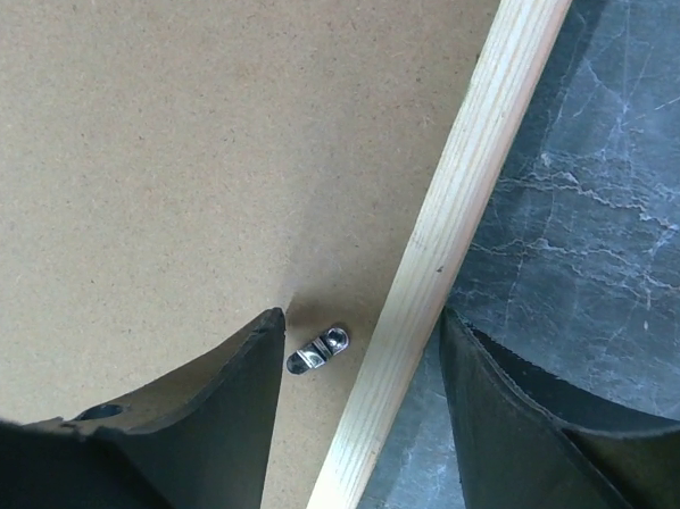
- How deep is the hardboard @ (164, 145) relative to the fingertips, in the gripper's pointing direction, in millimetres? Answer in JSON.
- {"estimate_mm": 47}
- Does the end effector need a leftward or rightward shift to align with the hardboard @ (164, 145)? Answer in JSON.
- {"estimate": "left"}
